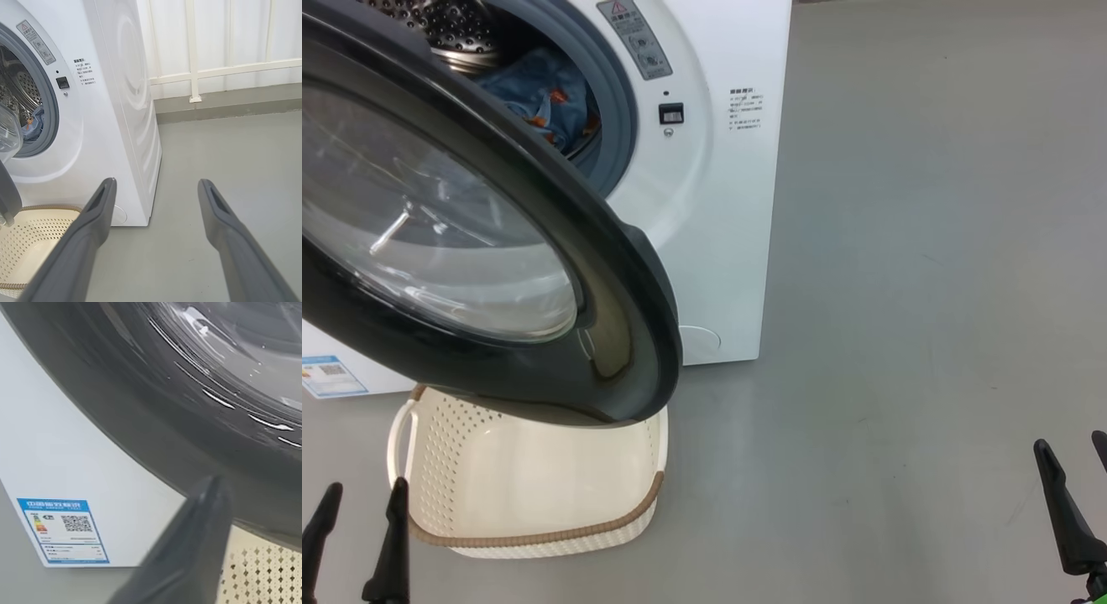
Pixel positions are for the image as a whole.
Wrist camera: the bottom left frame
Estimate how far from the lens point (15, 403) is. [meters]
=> The distance from the camera to point (15, 403) is 0.476 m.
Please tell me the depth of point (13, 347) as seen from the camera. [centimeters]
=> Seen from the camera, point (13, 347) lies at a depth of 43.6 cm.
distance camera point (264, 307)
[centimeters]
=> From the viewpoint of this photo, point (264, 307) is 40.3 cm away.
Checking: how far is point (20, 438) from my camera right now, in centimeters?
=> In this image, the depth of point (20, 438) is roughly 50.3 cm.
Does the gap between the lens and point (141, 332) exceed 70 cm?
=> No
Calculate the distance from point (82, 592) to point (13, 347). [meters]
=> The distance from point (82, 592) to point (13, 347) is 0.300 m.
